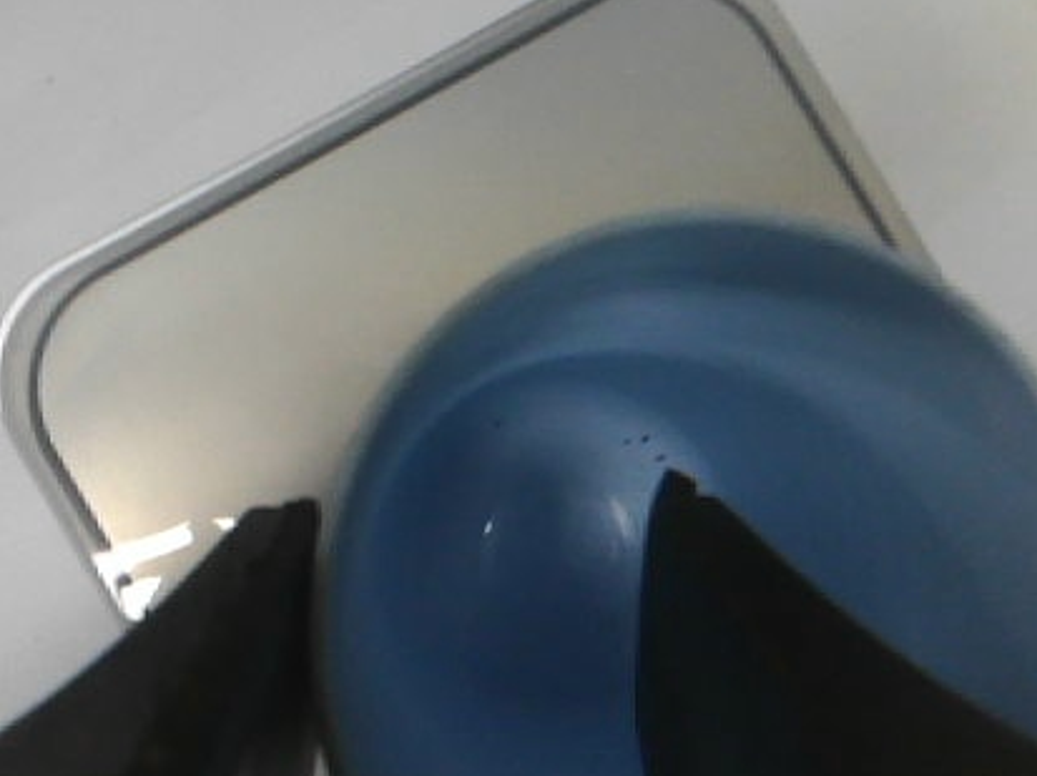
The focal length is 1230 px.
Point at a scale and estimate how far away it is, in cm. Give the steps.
Pixel: (192, 370)
Edges: (21, 449), (825, 88)
Size in the image = sqrt((825 - 21)^2 + (449 - 88)^2) = 881 px
Physical size ≈ 14.0 cm
Distance from the camera = focal length * physical size / size in the image = 1230 * 14.0 / 881 = 19.5 cm
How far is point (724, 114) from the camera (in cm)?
20.2
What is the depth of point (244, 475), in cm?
18.6
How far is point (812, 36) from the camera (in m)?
0.25
